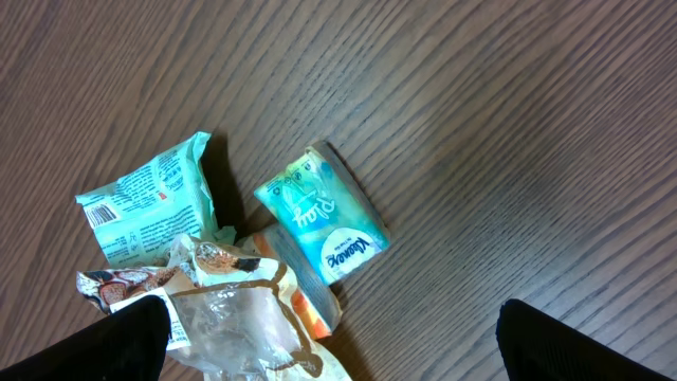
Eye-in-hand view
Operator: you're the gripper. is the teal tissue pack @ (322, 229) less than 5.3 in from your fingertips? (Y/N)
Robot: Y
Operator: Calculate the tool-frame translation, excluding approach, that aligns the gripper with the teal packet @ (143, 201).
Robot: left: 5.1 in, then down: 1.2 in
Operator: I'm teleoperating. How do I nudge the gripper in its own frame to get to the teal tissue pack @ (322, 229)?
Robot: left: 0.3 in, then down: 1.3 in, then forward: 4.0 in
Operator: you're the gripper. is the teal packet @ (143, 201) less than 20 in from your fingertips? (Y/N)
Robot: Y
